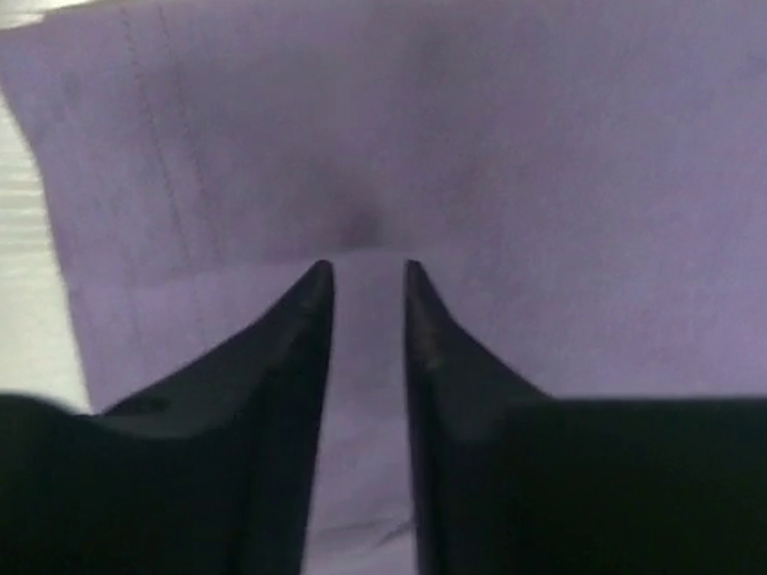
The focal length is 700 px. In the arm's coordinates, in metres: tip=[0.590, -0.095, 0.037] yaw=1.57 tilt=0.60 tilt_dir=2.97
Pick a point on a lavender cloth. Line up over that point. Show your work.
Lavender cloth: at (675, 189)
Spot straight below the gripper: (361, 253)
Gap right in the image ~ 0.075 m
Gap up in the image ~ 0.012 m
Image right, in the arm's axes = (cos(yaw), sin(yaw)) = (cos(1.57), sin(1.57)) = (0.001, 1.000)
Image up, in the arm's axes = (-sin(yaw), cos(yaw)) = (-1.000, 0.001)
Move = gap right * image right + gap up * image up = 0.075 * (0.001, 1.000) + 0.012 * (-1.000, 0.001) = (-0.012, 0.075) m
Goal = tip + move = (0.590, -0.095) + (-0.012, 0.075) = (0.578, -0.020) m
Length of the move = sqrt((-0.012)**2 + 0.075**2) = 0.076 m
Already lined up (within 0.02 m)? 0.076 >= 0.02, so no
